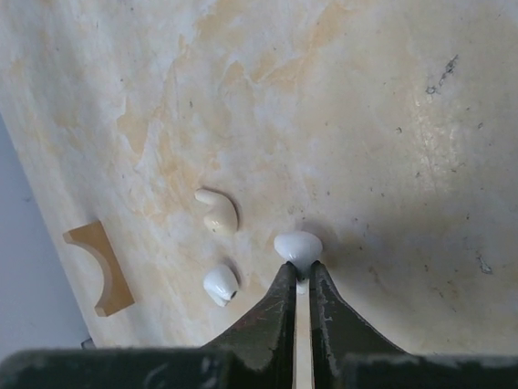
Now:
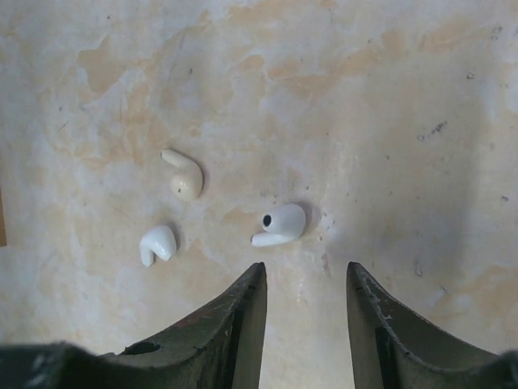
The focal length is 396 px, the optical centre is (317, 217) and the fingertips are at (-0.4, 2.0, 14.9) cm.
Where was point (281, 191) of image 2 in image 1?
[306, 204]
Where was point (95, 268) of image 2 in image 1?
[192, 313]
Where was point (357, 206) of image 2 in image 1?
[387, 201]
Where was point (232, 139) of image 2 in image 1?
[245, 161]
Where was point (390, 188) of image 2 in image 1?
[416, 168]
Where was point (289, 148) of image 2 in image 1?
[297, 153]
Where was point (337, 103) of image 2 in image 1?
[324, 83]
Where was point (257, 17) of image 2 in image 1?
[221, 21]
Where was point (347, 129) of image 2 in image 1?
[344, 110]
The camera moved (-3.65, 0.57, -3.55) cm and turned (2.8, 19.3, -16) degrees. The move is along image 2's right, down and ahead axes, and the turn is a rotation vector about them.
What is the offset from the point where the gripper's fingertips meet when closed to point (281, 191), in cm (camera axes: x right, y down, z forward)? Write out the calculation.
Match in image 1: (306, 204)
Lens distortion: small
With the camera's turn undone = (306, 204) rotated by (-2.8, -19.3, 16) degrees = (169, 201)
Shift in x = 169 − 281 = -112 px
Pixels from centre = 169 − 317 = -148 px
Depth = (focal length × move right − pixels from centre × move ahead) / shift = (396 × (-3.65) − (-148) × (-3.55)) / (-112) = (-1445.4 − 525.4) / (-112) = -1970.8 / (-112) = 17.6 cm
Right of the camera = (x − centre x) × depth / focal length = (281 − 317) × 17.6 / 396 = -1.6 cm
Down from the camera = (y − centre y) × depth / focal length = (191 − 217) × 17.6 / 396 = -1.2 cm
Offset = (right, down, depth) − fingertips = (-1.6, -1.2, 17.6) − (-0.4, 2.0, 14.9) = (-1.2, -3.2, 2.7) cm
Between the fingers? no
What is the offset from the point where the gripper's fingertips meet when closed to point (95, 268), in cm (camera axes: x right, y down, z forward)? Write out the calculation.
Match in image 1: (192, 313)
Lens distortion: small
With the camera's turn undone = (192, 313) rotated by (-2.8, -19.3, 16) degrees = (-13, 288)
Shift in x = -13 − 95 = -108 px
Pixels from centre = -13 − 317 = -330 px
Depth = (focal length × move right − pixels from centre × move ahead) / shift = (396 × (-3.65) − (-330) × (-3.55)) / (-108) = (-1445.4 − 1171.5) / (-108) = -2616.9 / (-108) = 24.2 cm
Right of the camera ≈ -13.7 cm
Down from the camera ≈ 3.2 cm
Offset = (right, down, depth) − fingertips = (-13.7, 3.2, 24.2) − (-0.4, 2.0, 14.9) = (-13.3, 1.2, 9.3) cm
Between the fingers? no
